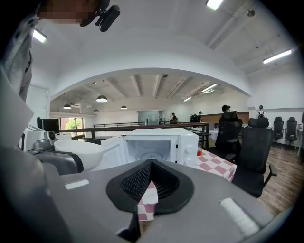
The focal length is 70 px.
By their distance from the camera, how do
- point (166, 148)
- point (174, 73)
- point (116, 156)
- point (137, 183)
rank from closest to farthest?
point (137, 183) → point (116, 156) → point (166, 148) → point (174, 73)

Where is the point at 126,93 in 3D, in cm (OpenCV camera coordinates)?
(-188.2, -220.5, 490.2)

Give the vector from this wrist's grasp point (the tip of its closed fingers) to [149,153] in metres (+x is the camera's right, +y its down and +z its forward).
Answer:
(-0.022, 0.212, 0.504)

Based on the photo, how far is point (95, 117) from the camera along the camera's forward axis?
4.89 m

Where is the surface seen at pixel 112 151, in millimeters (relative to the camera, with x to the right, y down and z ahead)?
(-205, 148, 333)

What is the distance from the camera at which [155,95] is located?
16.570 feet

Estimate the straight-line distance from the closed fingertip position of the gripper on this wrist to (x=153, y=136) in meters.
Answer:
0.29

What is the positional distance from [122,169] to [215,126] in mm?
2648

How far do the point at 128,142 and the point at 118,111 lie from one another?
17.154 ft

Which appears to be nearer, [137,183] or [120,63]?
[137,183]

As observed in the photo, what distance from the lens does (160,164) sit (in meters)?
0.09

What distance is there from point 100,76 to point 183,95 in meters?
5.45

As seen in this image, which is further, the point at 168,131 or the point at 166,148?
the point at 166,148

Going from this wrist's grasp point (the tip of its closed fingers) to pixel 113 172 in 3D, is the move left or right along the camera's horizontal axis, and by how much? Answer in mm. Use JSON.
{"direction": "left", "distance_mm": 32}

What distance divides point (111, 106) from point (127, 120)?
5.558 ft

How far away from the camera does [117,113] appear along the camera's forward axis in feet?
16.46

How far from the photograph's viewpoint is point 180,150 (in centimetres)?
35.6

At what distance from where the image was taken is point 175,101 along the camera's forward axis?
5228mm

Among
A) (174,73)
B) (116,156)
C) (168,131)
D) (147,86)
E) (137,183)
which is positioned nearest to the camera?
(137,183)

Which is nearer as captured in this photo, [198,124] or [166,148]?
[166,148]

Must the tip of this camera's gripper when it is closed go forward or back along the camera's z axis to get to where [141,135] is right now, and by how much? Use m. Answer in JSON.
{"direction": "forward", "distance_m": 0.302}

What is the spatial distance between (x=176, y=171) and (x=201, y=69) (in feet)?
7.17

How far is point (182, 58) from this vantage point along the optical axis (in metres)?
1.26

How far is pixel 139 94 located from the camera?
5.01m

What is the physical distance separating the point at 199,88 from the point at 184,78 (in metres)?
1.52

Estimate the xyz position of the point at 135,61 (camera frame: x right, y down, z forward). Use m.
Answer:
(-0.351, -1.274, 1.193)

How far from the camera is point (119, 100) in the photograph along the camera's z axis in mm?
5001
